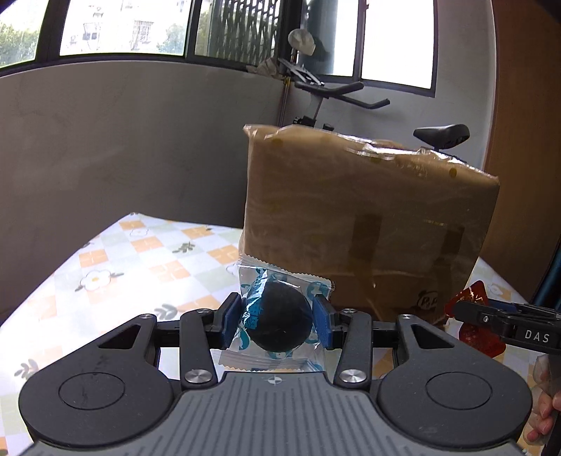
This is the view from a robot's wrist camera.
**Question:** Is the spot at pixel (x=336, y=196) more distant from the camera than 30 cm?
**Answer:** no

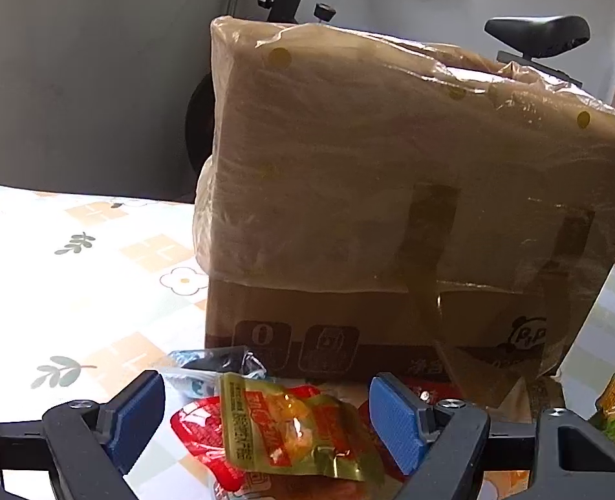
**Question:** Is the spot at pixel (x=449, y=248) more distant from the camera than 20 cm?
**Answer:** yes

